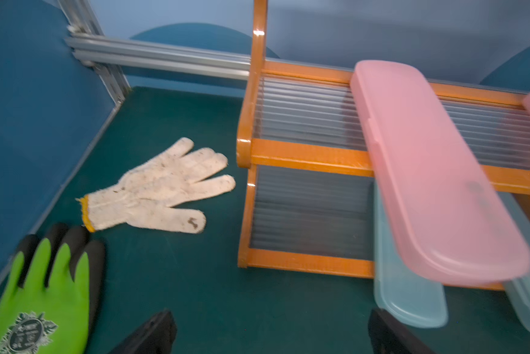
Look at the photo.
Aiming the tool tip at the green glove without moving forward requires 9 inches left and 4 inches down.
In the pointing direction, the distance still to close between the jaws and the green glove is 3 inches.
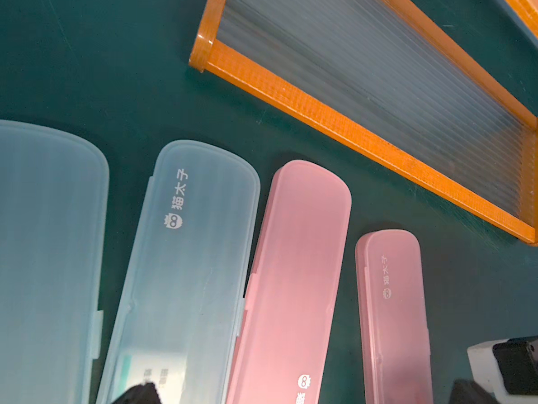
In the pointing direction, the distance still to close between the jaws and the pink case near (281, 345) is 4 inches.
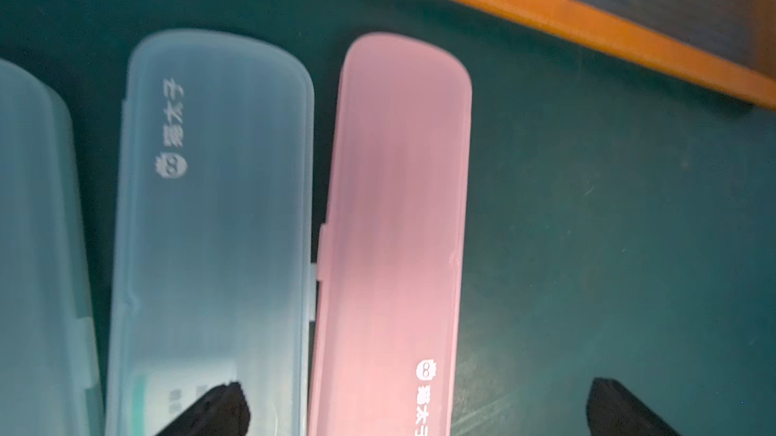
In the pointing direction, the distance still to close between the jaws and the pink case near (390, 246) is 3 inches.
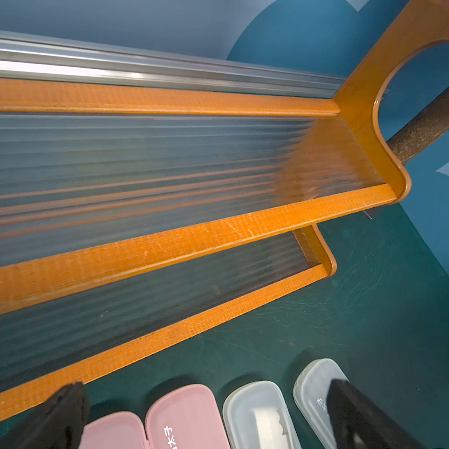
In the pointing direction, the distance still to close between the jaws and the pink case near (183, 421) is 3 inches.
